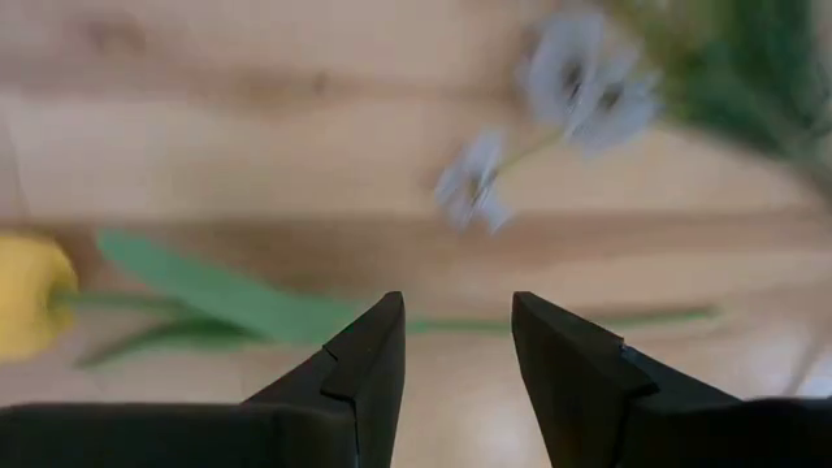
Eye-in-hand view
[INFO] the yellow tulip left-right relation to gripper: Left.
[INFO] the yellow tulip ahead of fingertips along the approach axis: 2.1 centimetres.
